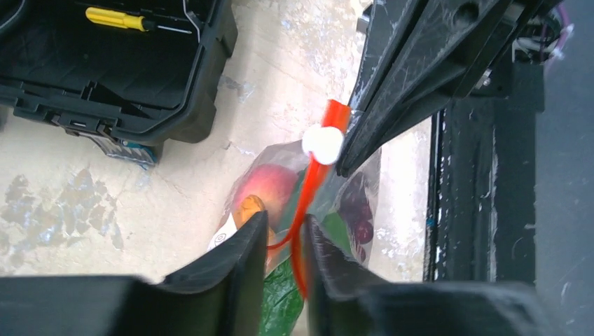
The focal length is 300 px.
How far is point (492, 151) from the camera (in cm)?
36.9
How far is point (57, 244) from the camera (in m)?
0.369
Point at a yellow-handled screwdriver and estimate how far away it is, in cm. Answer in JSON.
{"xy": [101, 17], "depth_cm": 40.6}
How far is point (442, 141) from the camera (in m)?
0.379
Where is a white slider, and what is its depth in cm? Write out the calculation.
Pixel: (322, 140)
Edges: (317, 160), (326, 127)
Apparent size = √((326 − 317)² + (160 − 127)²) = 34 px
Physical size ≈ 1.5 cm
Depth = focal length × physical size / apparent size = 300 × 1.5 / 34 = 13.2 cm
